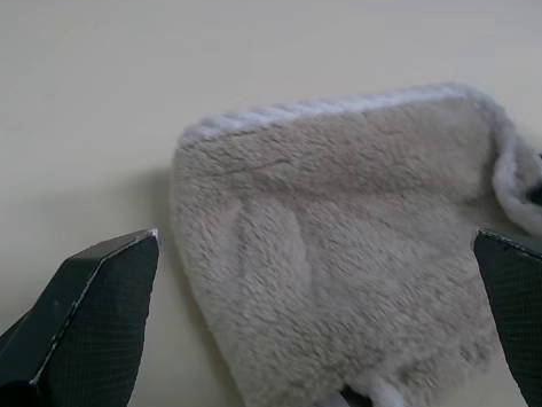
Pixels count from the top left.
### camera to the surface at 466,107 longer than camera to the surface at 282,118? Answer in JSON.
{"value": true}

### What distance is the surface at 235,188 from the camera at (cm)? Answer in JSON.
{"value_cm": 16.7}

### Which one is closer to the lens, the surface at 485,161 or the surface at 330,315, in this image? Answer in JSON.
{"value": "surface at 330,315"}

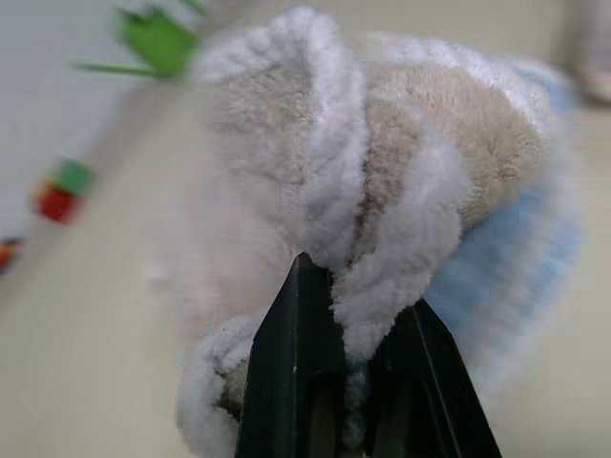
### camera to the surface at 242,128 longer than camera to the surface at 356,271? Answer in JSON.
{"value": true}

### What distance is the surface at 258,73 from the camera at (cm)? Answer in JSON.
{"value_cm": 8.9}

